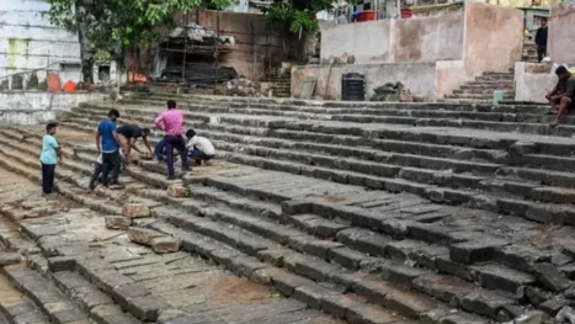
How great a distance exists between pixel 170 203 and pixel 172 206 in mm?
131

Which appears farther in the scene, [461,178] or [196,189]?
[196,189]

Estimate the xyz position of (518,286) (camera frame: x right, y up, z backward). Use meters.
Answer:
(1.71, -0.92, -5.14)

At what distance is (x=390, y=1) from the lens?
22.4 m

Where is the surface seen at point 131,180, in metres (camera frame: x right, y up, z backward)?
(-2.63, -0.30, -12.60)

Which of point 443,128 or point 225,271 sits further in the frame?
point 443,128

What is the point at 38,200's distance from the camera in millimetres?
12482

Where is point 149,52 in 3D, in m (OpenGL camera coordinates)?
(-4.42, 3.57, -23.71)

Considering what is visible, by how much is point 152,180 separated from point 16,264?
10.1 feet

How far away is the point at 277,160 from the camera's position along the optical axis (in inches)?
463

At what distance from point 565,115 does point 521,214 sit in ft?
12.6

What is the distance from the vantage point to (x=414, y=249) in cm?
629

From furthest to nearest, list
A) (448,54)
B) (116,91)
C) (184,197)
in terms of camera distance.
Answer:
(116,91), (448,54), (184,197)

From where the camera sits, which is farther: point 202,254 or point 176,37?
point 176,37

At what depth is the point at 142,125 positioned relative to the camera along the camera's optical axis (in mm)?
18124

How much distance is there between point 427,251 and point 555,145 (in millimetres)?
2795

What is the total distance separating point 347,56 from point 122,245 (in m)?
12.5

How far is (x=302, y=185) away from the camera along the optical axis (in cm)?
986

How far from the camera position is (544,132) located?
10.0m

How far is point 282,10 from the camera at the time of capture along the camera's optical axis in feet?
74.3

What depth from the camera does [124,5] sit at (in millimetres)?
20881

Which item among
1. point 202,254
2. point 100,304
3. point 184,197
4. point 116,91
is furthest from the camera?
point 116,91

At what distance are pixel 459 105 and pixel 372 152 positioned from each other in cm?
301
